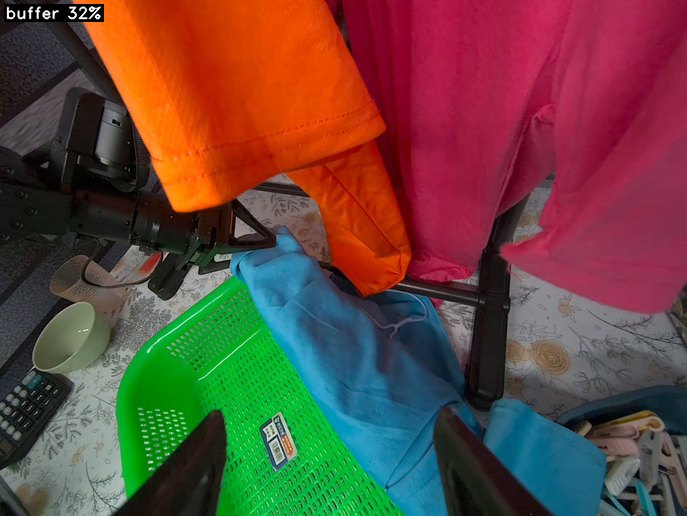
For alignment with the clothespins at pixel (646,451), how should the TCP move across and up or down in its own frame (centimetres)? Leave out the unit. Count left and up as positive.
[-30.0, -18.4]
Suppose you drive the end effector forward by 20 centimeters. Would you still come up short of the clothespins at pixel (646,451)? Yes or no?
No.
